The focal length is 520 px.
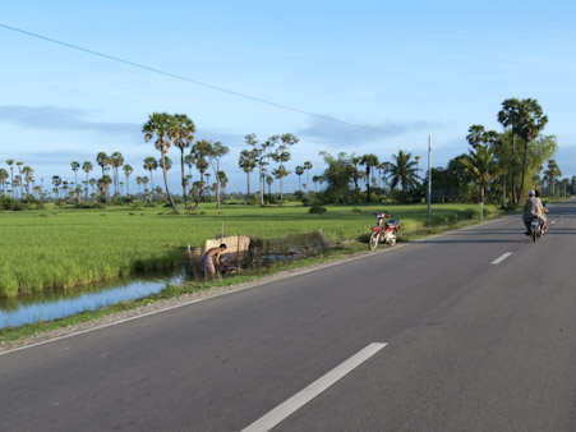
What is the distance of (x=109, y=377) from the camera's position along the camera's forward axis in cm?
487

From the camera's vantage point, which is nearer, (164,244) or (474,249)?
(474,249)

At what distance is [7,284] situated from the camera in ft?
39.8

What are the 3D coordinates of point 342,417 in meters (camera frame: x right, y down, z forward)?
(0.39, 1.43, 3.73)

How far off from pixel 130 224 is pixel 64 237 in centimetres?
1159

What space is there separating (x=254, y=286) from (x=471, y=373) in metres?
6.07

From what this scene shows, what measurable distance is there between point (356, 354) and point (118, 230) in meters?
25.8

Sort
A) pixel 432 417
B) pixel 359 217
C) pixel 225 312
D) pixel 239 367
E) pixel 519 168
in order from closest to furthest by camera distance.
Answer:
1. pixel 432 417
2. pixel 239 367
3. pixel 225 312
4. pixel 359 217
5. pixel 519 168

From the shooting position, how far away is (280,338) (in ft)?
19.8

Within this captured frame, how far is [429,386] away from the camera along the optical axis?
4.29 metres

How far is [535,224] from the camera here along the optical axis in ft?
58.0

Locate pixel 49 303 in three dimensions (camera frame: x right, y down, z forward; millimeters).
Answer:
(-5137, 1885, 11418)

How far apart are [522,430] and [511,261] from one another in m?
9.84

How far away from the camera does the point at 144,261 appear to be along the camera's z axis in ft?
53.9

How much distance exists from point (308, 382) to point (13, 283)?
1014 centimetres

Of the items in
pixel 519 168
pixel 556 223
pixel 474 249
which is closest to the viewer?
pixel 474 249

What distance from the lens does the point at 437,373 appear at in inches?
181

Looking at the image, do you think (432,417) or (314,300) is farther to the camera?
(314,300)

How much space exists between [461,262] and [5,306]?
33.6 feet

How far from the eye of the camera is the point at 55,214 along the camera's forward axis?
60.3m

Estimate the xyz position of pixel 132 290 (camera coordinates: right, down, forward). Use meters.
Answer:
(-3.77, 1.81, 12.79)

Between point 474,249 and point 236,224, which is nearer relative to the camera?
point 474,249

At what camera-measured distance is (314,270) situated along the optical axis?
12.3m
